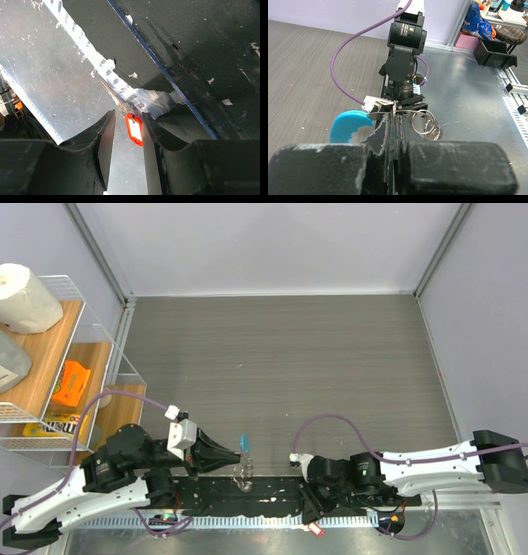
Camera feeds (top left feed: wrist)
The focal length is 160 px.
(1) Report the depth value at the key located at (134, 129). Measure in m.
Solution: The camera is 0.172 m from the key located at (134, 129).
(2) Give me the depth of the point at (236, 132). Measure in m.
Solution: The camera is 0.105 m from the point at (236, 132).
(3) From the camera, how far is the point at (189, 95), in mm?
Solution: The point at (189, 95) sits about 112 mm away.
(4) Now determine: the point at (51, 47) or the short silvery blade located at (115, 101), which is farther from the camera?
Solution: It would be the point at (51, 47).
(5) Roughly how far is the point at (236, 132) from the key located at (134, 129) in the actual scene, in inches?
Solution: roughly 3.7 in
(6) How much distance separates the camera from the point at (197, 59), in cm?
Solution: I'd say 9.6 cm.
